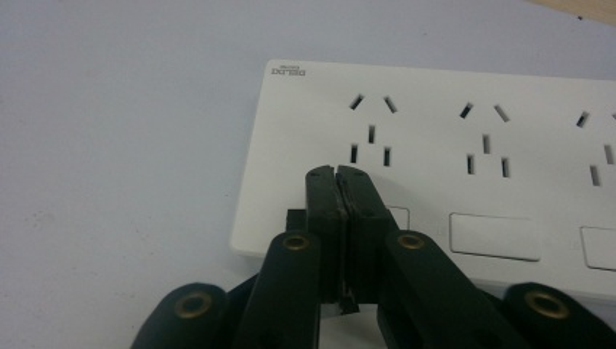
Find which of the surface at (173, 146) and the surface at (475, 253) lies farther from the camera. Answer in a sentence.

When the surface at (173, 146) and the surface at (475, 253) are compared by camera distance, the farther is the surface at (173, 146).

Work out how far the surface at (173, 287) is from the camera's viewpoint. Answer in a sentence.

The range from the camera to the surface at (173, 287) is 13.3 cm.

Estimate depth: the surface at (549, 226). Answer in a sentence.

The distance from the camera to the surface at (549, 226) is 11.0 cm.

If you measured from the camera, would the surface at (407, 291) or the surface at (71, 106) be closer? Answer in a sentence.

Of the surface at (407, 291) and the surface at (71, 106), the lower depth value goes to the surface at (407, 291).

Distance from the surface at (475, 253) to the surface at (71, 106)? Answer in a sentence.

Taking depth into account, the surface at (71, 106) and the surface at (475, 253) are 20.5 cm apart.

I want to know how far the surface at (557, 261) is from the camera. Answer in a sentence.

The camera depth at the surface at (557, 261) is 10.6 cm.

